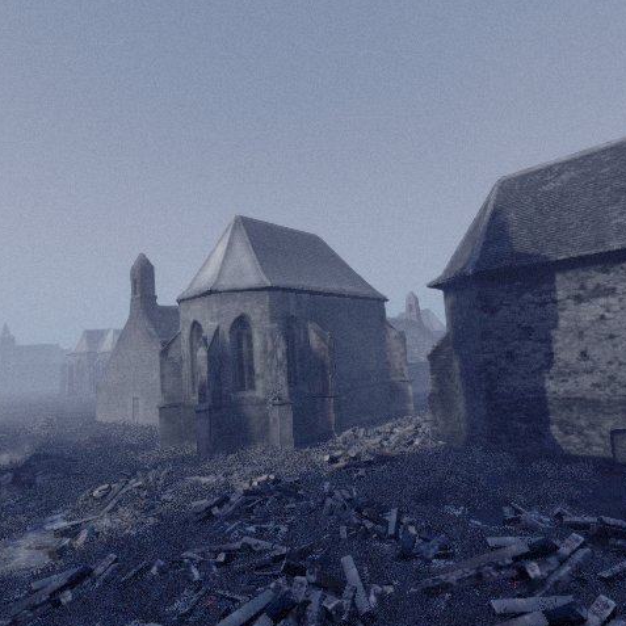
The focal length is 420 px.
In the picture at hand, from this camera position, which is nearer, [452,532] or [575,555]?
[575,555]

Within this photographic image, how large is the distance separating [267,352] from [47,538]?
35.4ft

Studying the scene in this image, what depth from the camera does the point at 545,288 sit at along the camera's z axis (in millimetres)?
14757

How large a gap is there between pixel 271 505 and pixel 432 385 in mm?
10331

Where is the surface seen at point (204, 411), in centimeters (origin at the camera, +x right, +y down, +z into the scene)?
(-470, 425, 1802)

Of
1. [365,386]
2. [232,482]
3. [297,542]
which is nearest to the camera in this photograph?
[297,542]

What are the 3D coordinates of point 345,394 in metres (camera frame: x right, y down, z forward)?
(1.77, 4.48, 23.06)

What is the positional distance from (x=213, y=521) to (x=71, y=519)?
4658mm

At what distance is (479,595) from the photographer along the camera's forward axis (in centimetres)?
712

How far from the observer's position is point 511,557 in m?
7.53

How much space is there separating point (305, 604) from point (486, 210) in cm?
1691

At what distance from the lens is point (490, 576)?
7139 mm

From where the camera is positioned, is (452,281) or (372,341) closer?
(452,281)

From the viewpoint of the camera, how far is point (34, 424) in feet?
117

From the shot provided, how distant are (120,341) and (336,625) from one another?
31.7 m

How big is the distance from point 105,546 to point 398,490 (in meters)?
7.88

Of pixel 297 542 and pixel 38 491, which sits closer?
pixel 297 542

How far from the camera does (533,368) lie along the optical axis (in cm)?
1493

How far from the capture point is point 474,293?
16685 millimetres

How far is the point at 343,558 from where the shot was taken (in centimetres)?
785

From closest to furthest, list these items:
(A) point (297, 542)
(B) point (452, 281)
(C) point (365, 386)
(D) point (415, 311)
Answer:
(A) point (297, 542) < (B) point (452, 281) < (C) point (365, 386) < (D) point (415, 311)

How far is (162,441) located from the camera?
20.2 metres

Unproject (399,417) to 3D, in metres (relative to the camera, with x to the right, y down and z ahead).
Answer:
(4.97, 6.09, 24.36)
